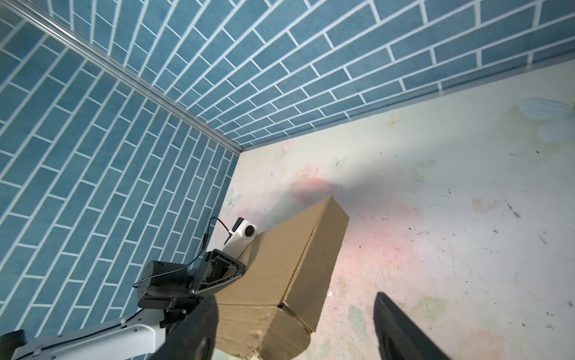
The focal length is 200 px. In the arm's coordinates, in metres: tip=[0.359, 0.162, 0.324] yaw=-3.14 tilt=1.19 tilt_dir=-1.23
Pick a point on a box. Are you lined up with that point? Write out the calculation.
Box: at (270, 305)
Going straight down, the gripper lands at: (426, 325)
Gap right in the image ≈ -0.075 m
Gap up in the image ≈ 0.010 m
Image right, in the arm's axes = (cos(yaw), sin(yaw)) = (cos(-3.14), sin(-3.14)) = (-1.000, -0.002)
Image up, in the arm's axes = (-sin(yaw), cos(yaw)) = (0.002, -1.000)
Move = gap right · image right + gap up · image up = -0.075 · (-1.000, -0.002) + 0.010 · (0.002, -1.000) = (0.075, -0.010) m
New position = tip + move = (0.359, 0.162) + (0.075, -0.010) = (0.434, 0.152) m
Length of the move = √(0.075² + (-0.010)²) = 0.076 m
Lined up (within 0.02 m)? 0.076 ≥ 0.02, so no
